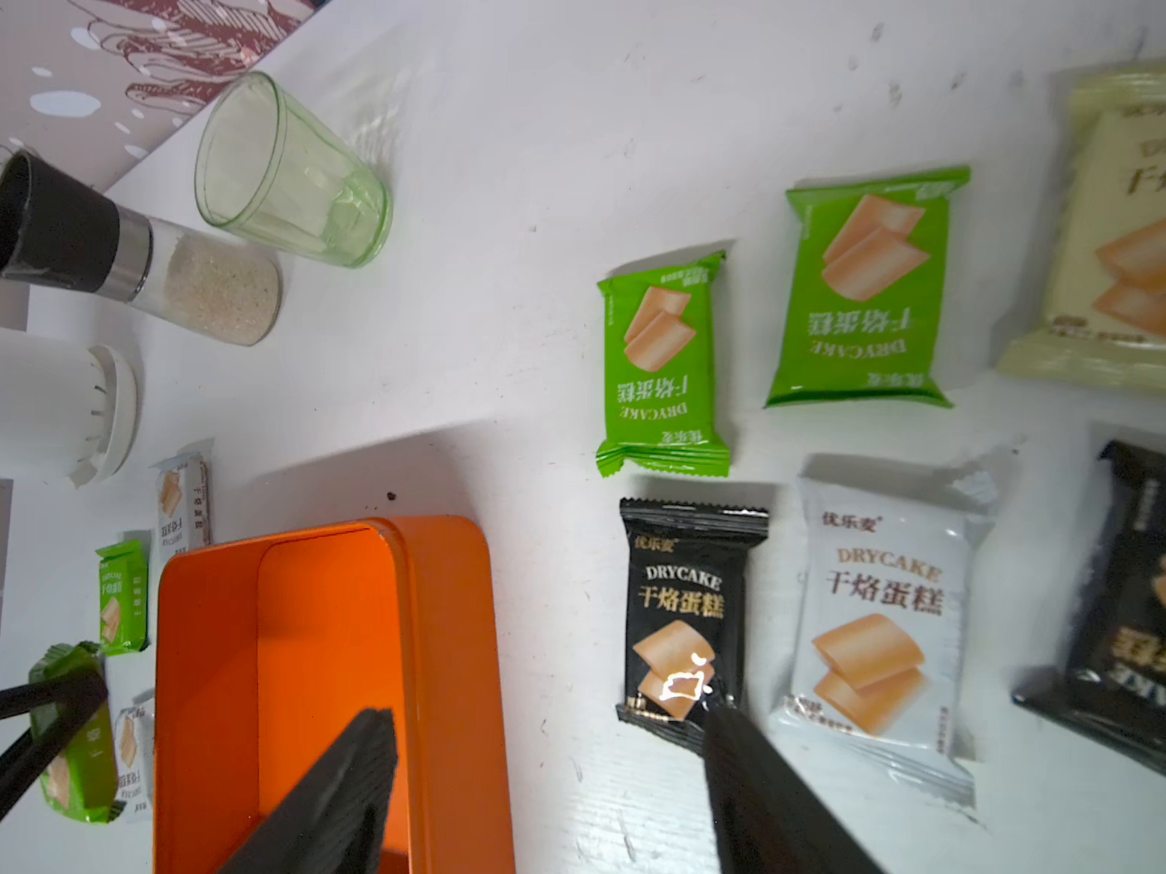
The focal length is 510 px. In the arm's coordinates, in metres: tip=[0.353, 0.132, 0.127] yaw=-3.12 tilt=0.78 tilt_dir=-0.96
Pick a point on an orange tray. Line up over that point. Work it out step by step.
Orange tray: at (320, 623)
Spot straight below the gripper: (681, 638)
Offset right in the image: about -0.214 m
Offset up in the image: about -0.014 m (measured parallel to the ground, though from here the point appears above the landing spot)
Image right, in the arm's axes = (cos(yaw), sin(yaw)) = (cos(-3.12), sin(-3.12)) = (-1.000, -0.022)
Image up, in the arm's axes = (-sin(yaw), cos(yaw)) = (0.022, -1.000)
Move = offset right * image right + offset up * image up = -0.214 * (-1.000, -0.022) + (-0.014) * (0.022, -1.000) = (0.214, 0.019) m
Target = tip + move = (0.353, 0.132) + (0.214, 0.019) = (0.567, 0.151) m
Distance to move = sqrt(0.214^2 + 0.019^2) = 0.215 m
Lined up before the move (within 0.02 m)? 0.215 >= 0.02, so no
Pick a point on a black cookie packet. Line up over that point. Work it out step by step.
Black cookie packet: at (689, 542)
Spot straight below the gripper: (681, 638)
Offset right in the image: about 0.004 m
Offset up in the image: about 0.033 m
Image right, in the arm's axes = (cos(yaw), sin(yaw)) = (cos(-3.12), sin(-3.12)) = (-1.000, -0.022)
Image up, in the arm's axes = (-sin(yaw), cos(yaw)) = (0.022, -1.000)
Move = offset right * image right + offset up * image up = 0.004 * (-1.000, -0.022) + 0.033 * (0.022, -1.000) = (-0.003, -0.033) m
Target = tip + move = (0.353, 0.132) + (-0.003, -0.033) = (0.350, 0.099) m
Distance to move = sqrt((-0.003)^2 + (-0.033)^2) = 0.033 m
Lined up before the move (within 0.02 m)? 0.033 >= 0.02, so no
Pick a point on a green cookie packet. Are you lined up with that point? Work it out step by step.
Green cookie packet: at (865, 310)
Spot straight below the gripper: (681, 638)
Offset right in the image: about 0.064 m
Offset up in the image: about 0.104 m
Image right, in the arm's axes = (cos(yaw), sin(yaw)) = (cos(-3.12), sin(-3.12)) = (-1.000, -0.022)
Image up, in the arm's axes = (-sin(yaw), cos(yaw)) = (0.022, -1.000)
Move = offset right * image right + offset up * image up = 0.064 * (-1.000, -0.022) + 0.104 * (0.022, -1.000) = (-0.062, -0.105) m
Target = tip + move = (0.353, 0.132) + (-0.062, -0.105) = (0.291, 0.027) m
Distance to move = sqrt((-0.062)^2 + (-0.105)^2) = 0.122 m
Lined up (within 0.02 m)? 0.122 >= 0.02, so no
